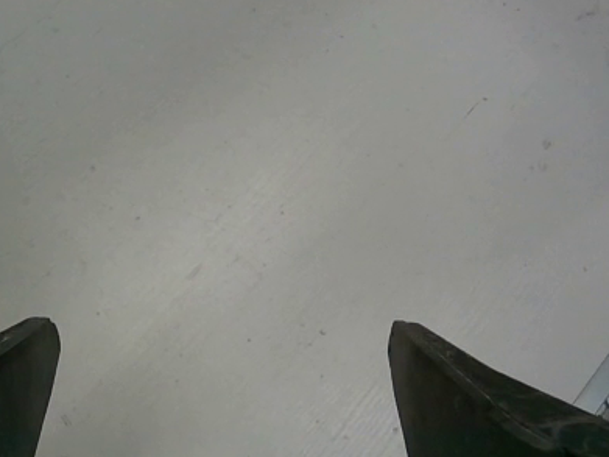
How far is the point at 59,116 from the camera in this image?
34.4 cm

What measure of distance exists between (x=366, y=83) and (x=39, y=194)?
0.680 ft

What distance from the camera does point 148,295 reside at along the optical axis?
1.071 feet

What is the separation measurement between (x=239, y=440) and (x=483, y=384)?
238 millimetres

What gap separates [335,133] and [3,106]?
7.66 inches

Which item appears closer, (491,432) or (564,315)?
(491,432)

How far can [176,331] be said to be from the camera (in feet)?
1.063

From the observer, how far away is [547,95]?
0.416m

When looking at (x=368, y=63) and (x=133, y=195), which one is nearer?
(x=133, y=195)

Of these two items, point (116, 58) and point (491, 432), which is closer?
point (491, 432)

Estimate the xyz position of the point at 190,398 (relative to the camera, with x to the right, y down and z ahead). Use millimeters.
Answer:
(-60, 90, 316)

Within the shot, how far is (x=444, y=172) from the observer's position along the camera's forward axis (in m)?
0.385

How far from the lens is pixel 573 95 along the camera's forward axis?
420 millimetres

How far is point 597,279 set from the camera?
385 mm

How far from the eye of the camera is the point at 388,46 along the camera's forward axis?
0.402m

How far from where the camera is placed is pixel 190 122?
360 millimetres

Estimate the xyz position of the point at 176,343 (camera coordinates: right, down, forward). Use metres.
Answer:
(-0.069, 0.062, 0.322)

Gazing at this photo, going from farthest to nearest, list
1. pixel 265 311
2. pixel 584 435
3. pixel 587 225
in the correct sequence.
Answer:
1. pixel 587 225
2. pixel 265 311
3. pixel 584 435

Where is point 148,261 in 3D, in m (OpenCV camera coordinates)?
(-0.086, 0.018, 0.332)

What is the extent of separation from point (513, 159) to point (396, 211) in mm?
86

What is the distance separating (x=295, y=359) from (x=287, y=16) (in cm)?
21.3

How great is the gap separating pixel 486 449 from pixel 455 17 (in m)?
0.374

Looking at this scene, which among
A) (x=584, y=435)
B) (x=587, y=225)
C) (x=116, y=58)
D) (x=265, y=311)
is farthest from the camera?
(x=587, y=225)
